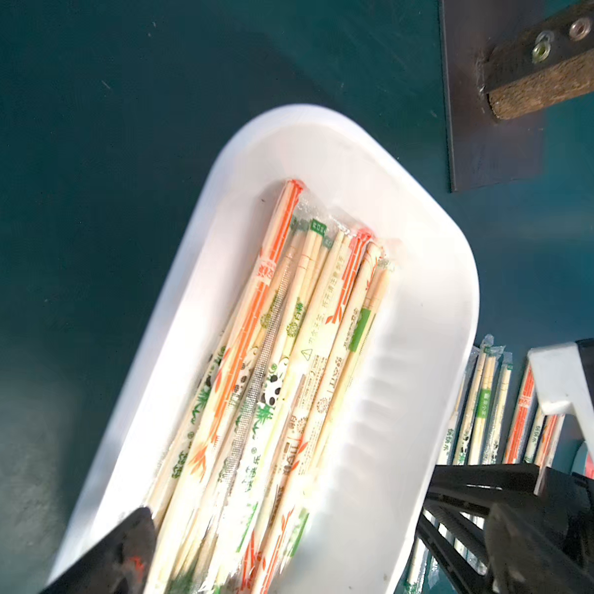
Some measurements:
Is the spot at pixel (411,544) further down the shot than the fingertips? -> Yes.
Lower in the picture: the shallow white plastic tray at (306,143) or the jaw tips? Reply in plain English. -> The jaw tips are lower in the picture.
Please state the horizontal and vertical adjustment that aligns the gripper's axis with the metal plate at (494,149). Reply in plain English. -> Approximately 14 centimeters right and 8 centimeters up.
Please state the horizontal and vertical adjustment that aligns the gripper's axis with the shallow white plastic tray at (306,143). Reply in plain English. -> Approximately 1 centimeter left and 8 centimeters up.
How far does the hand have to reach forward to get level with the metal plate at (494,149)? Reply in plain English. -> 24 centimeters in the pointing direction.
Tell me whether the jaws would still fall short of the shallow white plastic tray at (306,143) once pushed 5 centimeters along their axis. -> Yes.
